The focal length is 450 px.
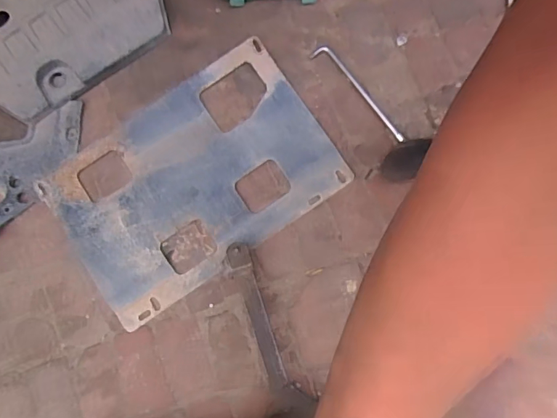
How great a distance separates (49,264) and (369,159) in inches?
35.24

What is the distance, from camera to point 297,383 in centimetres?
113.6

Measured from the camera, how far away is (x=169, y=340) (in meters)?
1.181

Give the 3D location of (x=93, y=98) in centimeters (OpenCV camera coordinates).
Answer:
(-49.6, -29.6, 120.0)

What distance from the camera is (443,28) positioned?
1.227 metres

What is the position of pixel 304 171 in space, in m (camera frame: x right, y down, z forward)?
(0.071, -0.103, 1.216)

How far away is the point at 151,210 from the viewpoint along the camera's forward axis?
1.193 meters

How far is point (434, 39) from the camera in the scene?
1228mm

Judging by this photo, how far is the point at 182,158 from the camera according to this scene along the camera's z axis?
1.198 meters

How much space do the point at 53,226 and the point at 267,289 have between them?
0.590 metres

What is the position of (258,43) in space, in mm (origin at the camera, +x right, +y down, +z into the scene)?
(-54, -447, 1206)

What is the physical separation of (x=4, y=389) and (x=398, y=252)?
1.260 metres

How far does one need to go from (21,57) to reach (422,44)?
41.56 inches

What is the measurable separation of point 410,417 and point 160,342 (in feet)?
3.398

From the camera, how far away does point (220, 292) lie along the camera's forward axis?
119.5cm

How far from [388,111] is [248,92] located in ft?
1.273

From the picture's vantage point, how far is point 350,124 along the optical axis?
1.220 meters

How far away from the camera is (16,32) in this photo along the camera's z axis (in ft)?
3.721
